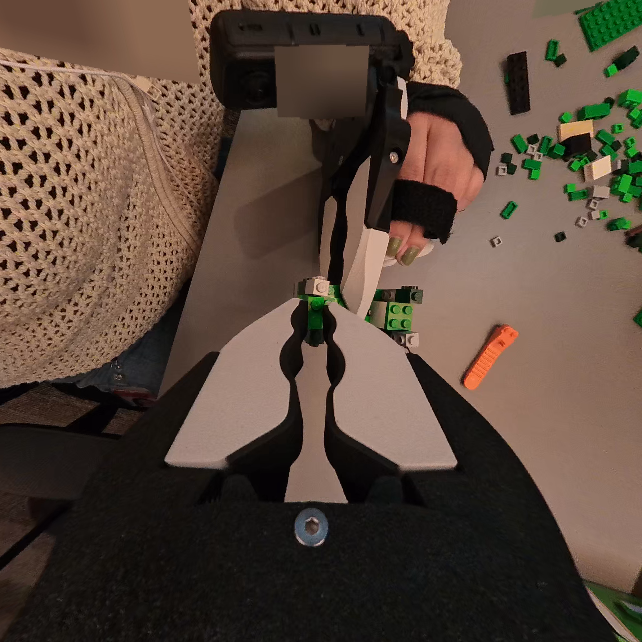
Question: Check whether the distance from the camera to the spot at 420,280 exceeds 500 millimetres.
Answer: no

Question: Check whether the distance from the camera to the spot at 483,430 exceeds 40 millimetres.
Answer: yes

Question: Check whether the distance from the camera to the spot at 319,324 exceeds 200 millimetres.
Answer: no

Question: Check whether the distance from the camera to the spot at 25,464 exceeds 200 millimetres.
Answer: yes

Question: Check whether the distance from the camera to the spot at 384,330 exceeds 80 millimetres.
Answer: yes

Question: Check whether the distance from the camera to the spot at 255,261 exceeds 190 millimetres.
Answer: yes

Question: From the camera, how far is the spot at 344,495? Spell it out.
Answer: two hundred ninety-five millimetres

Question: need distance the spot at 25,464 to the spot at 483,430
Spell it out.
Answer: five hundred forty-six millimetres

